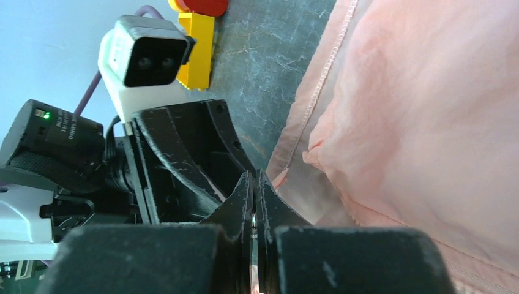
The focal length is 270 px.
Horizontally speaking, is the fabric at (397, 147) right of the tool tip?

Yes.

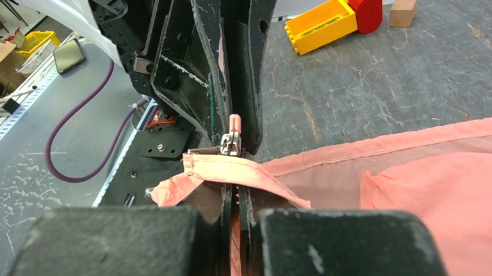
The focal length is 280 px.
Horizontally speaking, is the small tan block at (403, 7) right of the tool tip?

Yes.

